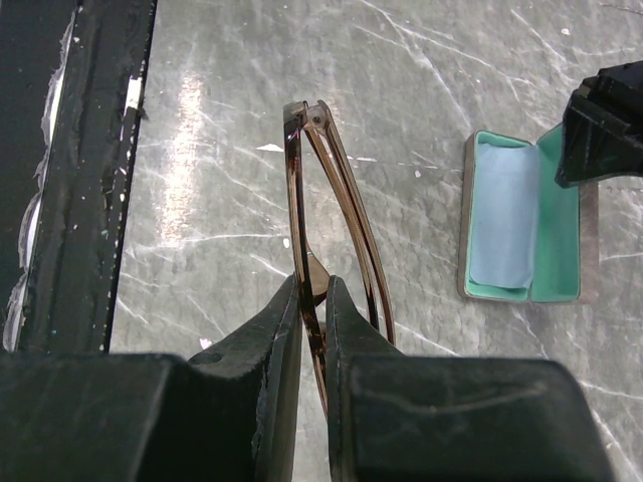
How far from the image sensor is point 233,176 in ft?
1.142

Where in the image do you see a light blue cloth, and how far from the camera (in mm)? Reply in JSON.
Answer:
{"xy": [499, 216], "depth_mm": 378}

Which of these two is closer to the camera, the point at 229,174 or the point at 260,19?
the point at 229,174

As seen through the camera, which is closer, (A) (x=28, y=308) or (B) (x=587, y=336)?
(A) (x=28, y=308)

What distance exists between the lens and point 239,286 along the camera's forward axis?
33.3cm

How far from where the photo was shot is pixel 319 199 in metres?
0.358

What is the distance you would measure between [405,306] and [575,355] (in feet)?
0.584

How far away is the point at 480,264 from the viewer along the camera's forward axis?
369 mm

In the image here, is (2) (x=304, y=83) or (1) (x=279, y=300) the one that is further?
(2) (x=304, y=83)

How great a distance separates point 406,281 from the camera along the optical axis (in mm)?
360

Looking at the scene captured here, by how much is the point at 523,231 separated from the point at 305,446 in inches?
10.79

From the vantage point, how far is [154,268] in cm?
32.3

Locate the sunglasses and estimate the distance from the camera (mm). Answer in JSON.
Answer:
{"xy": [297, 202], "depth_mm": 139}

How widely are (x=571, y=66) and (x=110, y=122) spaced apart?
0.476 meters

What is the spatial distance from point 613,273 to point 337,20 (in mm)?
380

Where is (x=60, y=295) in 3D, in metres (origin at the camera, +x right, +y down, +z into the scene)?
(-0.209, 0.044, 0.306)

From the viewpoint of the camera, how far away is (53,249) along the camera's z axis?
310 mm

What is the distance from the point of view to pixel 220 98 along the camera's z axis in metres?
0.358

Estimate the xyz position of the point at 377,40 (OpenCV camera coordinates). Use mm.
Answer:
(49, -200, 396)
